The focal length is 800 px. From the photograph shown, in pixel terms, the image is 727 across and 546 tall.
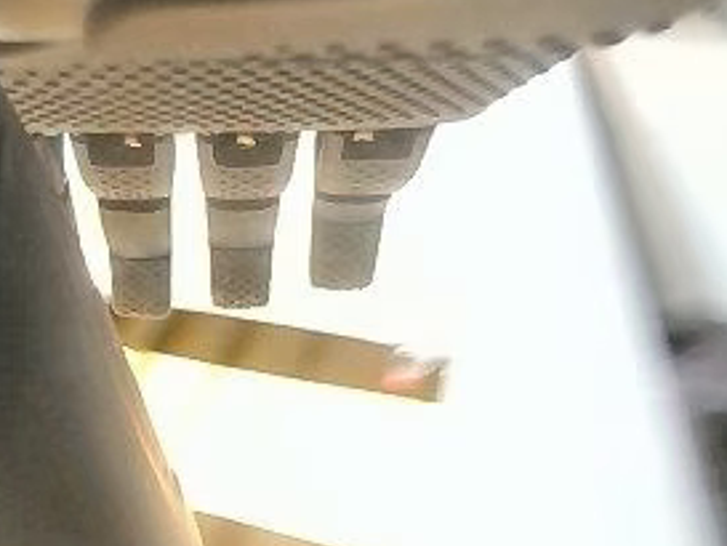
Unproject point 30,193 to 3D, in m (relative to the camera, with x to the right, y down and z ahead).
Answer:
(-0.024, -0.006, 0.058)

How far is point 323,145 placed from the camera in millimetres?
136

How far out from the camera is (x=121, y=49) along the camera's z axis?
0.214 ft

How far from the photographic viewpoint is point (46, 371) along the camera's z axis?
0.190 feet

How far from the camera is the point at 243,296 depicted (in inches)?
7.14

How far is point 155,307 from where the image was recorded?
0.163 meters

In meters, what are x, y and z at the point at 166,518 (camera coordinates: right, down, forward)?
(-0.018, 0.023, 0.073)

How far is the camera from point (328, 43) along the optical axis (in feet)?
0.224

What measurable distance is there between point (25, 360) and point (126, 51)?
2.6 cm

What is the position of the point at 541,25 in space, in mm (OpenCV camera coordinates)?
(13, -18, 70)

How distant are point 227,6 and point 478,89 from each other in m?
0.032

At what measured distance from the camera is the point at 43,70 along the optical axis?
0.068 meters

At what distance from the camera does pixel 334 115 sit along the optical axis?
3.51 inches

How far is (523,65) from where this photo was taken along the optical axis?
3.15 inches

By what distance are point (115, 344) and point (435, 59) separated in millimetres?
36
